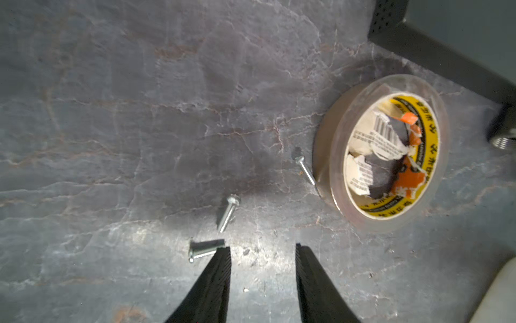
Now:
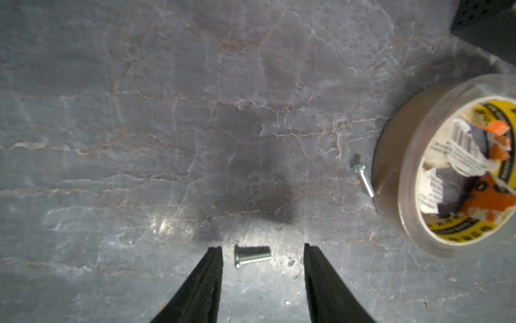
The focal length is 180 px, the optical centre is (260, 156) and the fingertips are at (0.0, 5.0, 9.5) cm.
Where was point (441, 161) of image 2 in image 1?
[366, 149]
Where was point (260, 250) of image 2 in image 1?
[215, 244]
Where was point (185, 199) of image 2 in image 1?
[134, 201]
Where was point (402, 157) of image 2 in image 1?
[330, 148]
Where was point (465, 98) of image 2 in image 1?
[376, 94]
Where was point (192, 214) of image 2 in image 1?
[143, 215]
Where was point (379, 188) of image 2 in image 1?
[319, 176]
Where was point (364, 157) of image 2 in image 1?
[304, 150]
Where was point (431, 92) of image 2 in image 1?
[354, 91]
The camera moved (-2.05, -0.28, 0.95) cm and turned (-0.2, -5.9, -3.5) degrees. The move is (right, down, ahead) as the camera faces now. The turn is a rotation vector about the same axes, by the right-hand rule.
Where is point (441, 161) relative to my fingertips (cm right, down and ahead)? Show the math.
Match in image 1: (366, 149)
Lens distortion: small
Corrected for the turn = (366, 149) rotated by (0.2, 5.9, 3.5) degrees = (393, 155)
Parallax in x = 393 - 441 = -48 px
Pixels from centre = 393 - 260 = 133 px
Depth = (focal length * move right - pixels from centre * move ahead) / parallax = (180 * (-2.05) - 133 * 0.95) / (-48) = (-369 - 126.35) / (-48) = -495.35 / (-48) = 10.3 cm
Right of the camera = (x - centre x) * depth / focal length = (441 - 260) * 10.3 / 180 = 10.4 cm
Down from the camera = (y - centre y) * depth / focal length = (161 - 156) * 10.3 / 180 = 0.3 cm
Offset = (right, down, depth) - fingertips = (10.4, 0.3, 10.3) - (0.0, 5.0, 9.5) = (10.4, -4.7, 0.8) cm
Between the fingers? no
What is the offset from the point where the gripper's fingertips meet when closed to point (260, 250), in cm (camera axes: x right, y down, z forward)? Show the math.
Match in image 1: (215, 244)
Lens distortion: small
Corrected for the turn = (215, 244) rotated by (0.2, 5.9, 3.5) degrees = (229, 239)
Parallax in x = 229 - 260 = -31 px
Pixels from centre = 229 - 260 = -31 px
Depth = (focal length * move right - pixels from centre * move ahead) / parallax = (180 * (-2.05) - (-31) * 0.95) / (-31) = (-369 - (-29.45)) / (-31) = -339.55 / (-31) = 11.0 cm
Right of the camera ≈ 0.0 cm
Down from the camera ≈ 5.4 cm
Offset = (right, down, depth) - fingertips = (0.0, 5.4, 11.0) - (0.0, 5.0, 9.5) = (0.0, 0.4, 1.5) cm
Between the fingers? maybe
